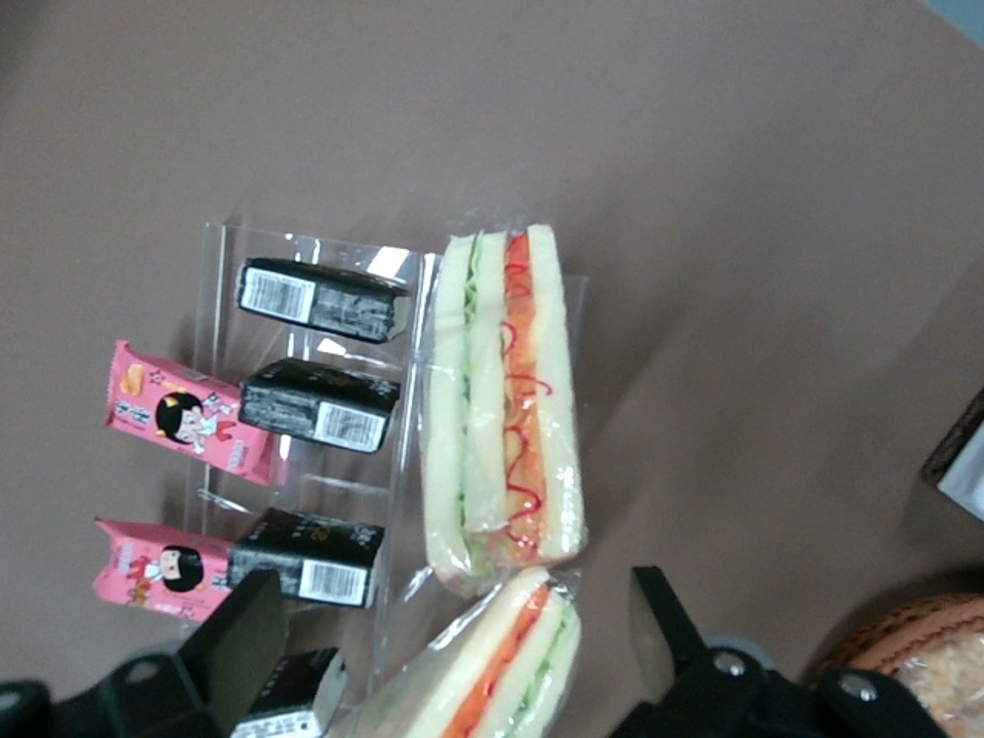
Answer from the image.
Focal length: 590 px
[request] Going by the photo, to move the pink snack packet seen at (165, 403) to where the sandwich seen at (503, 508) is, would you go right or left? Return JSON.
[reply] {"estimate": "right"}
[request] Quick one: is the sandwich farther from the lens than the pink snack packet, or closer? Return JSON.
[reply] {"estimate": "closer"}
